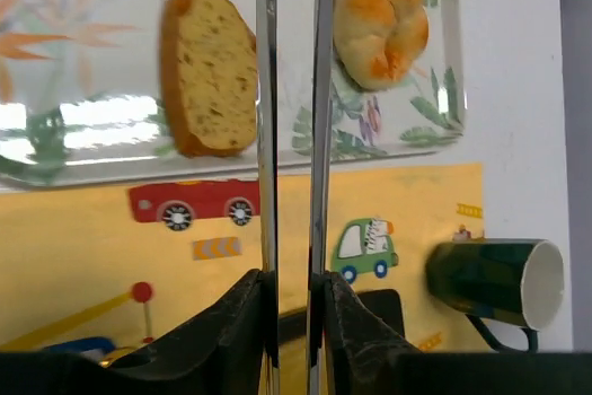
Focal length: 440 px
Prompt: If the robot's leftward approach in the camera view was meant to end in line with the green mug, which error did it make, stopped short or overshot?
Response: overshot

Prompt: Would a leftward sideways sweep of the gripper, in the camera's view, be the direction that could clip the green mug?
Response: no

